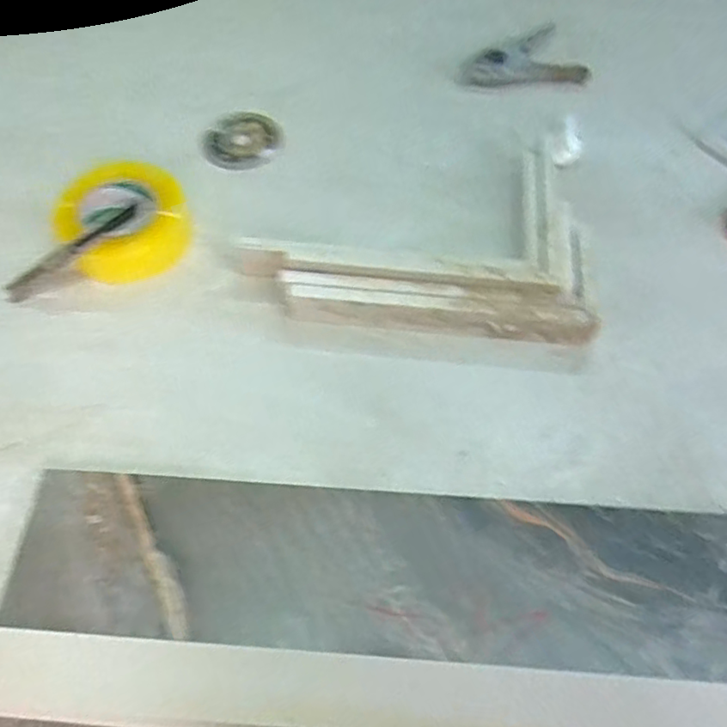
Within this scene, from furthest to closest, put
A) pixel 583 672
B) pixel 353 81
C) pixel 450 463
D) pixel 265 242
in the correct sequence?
pixel 353 81 > pixel 265 242 > pixel 450 463 > pixel 583 672

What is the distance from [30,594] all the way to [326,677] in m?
0.254

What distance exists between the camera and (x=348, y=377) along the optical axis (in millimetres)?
586

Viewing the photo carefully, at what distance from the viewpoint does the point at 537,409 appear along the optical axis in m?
0.575

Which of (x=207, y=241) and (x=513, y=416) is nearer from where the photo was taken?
(x=513, y=416)

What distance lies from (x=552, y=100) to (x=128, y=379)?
0.600 meters

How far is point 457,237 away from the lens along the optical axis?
2.142 ft

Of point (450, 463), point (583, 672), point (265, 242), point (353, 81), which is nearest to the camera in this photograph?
point (583, 672)

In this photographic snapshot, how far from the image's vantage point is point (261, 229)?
0.678 metres

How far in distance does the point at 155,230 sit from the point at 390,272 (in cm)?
26.3

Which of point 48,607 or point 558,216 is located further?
point 558,216

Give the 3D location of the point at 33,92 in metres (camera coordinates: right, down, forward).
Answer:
(-0.436, -0.359, 0.788)

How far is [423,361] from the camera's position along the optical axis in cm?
59.0

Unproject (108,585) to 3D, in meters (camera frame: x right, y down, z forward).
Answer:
(-0.211, 0.184, 0.493)

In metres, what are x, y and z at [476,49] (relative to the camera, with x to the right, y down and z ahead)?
(0.151, -0.419, 0.795)

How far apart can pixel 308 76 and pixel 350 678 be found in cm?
70.3

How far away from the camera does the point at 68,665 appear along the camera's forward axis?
46.2 cm

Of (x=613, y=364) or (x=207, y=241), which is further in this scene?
(x=207, y=241)

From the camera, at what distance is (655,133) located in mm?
703

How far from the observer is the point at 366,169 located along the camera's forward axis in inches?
28.46

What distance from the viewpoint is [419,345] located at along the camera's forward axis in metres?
0.595

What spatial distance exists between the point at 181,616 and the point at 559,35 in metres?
0.867

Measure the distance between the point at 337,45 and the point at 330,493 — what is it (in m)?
0.611
